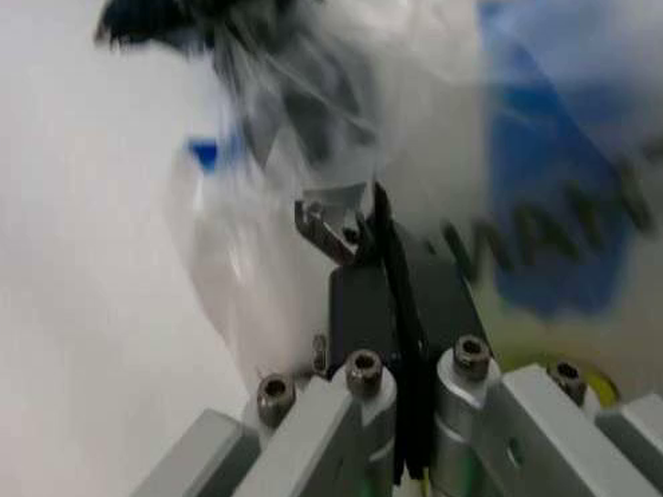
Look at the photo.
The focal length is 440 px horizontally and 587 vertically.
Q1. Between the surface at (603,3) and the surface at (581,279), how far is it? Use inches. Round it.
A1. 4 inches.

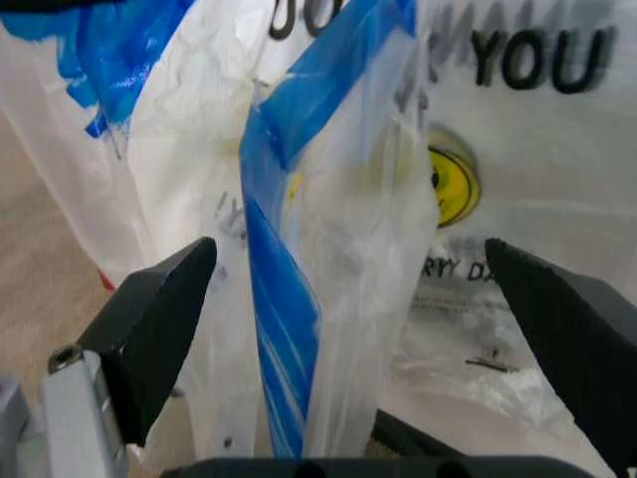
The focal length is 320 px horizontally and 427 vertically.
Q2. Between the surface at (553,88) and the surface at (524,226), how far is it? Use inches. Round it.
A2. 3 inches.

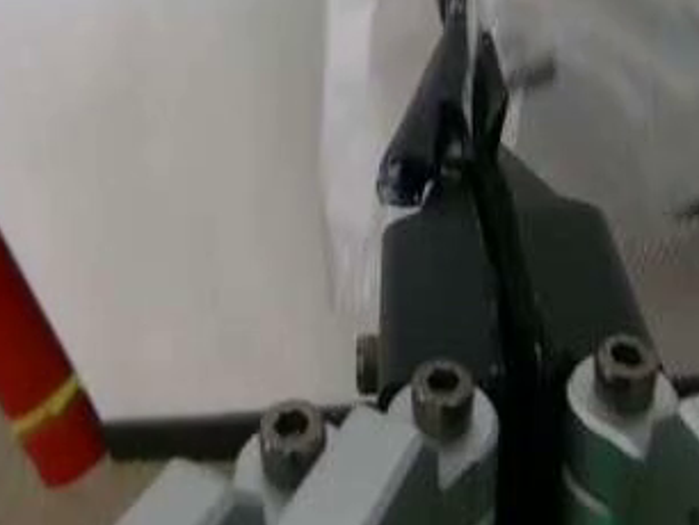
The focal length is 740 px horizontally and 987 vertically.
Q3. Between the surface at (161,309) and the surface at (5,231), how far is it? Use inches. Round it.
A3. 8 inches.

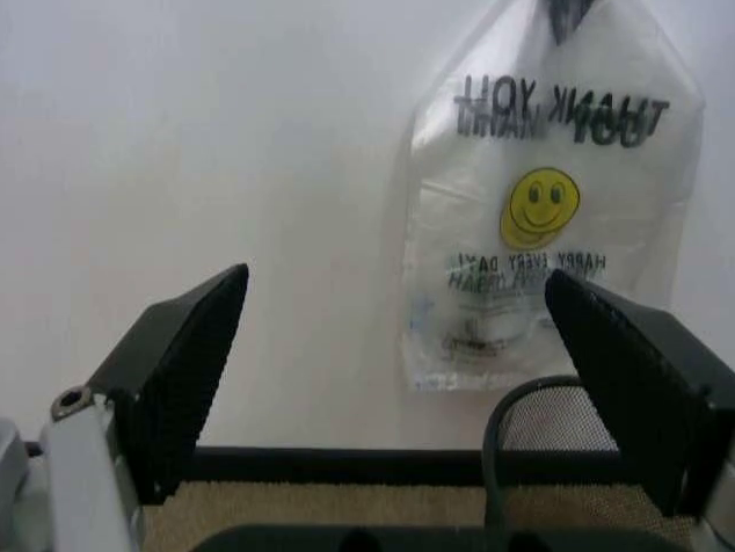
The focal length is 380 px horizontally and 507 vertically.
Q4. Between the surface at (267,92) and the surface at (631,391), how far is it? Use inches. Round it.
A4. 17 inches.

